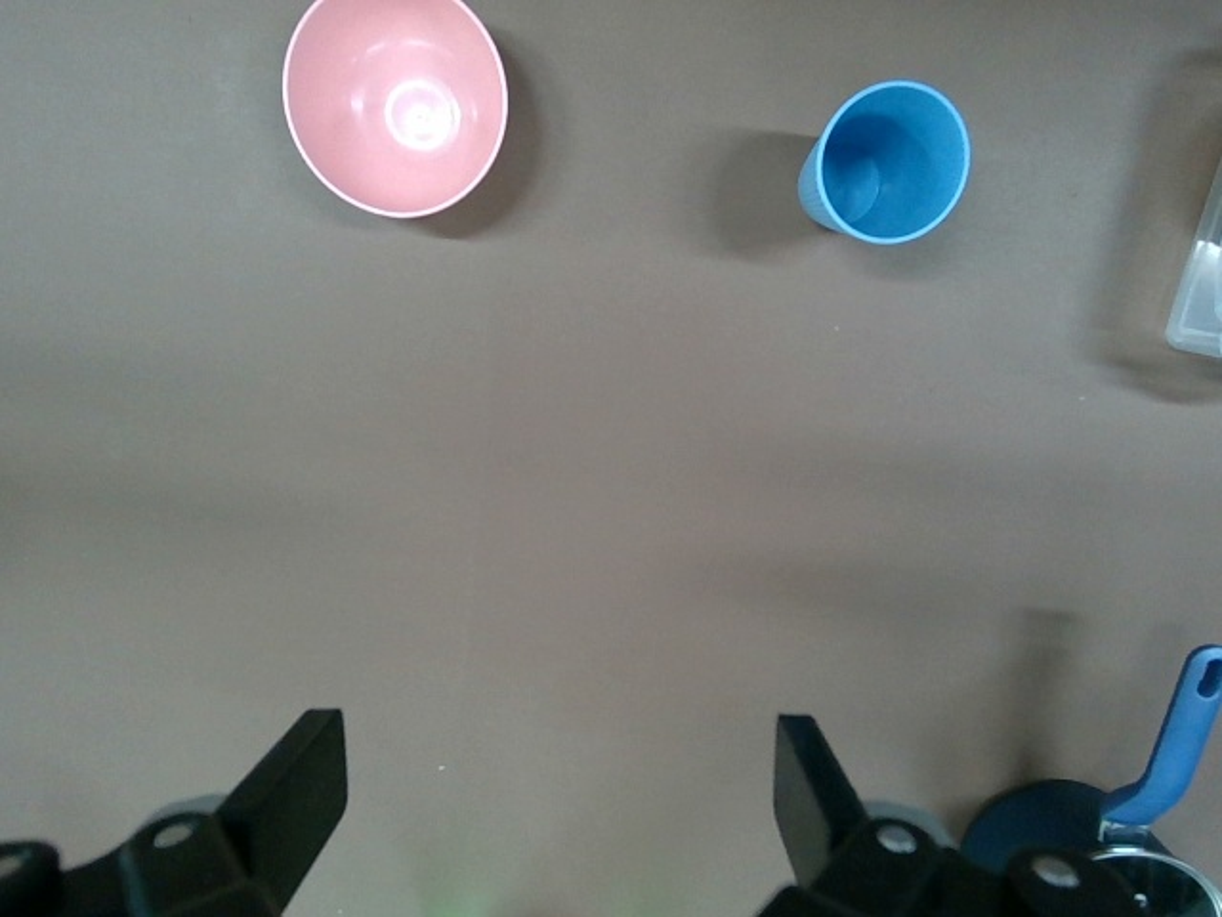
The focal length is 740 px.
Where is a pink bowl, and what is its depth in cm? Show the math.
Location: (396, 96)
Opposite edges: (285, 108), (506, 108)
Size in the image = 506 − 285 = 221 px
True size ≈ 13.3 cm
Depth = focal length × true size ÷ size in the image = 740 × 13.3 ÷ 221 = 44.5 cm
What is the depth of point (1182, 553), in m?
0.561
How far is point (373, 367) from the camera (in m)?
0.535
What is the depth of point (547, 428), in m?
0.544
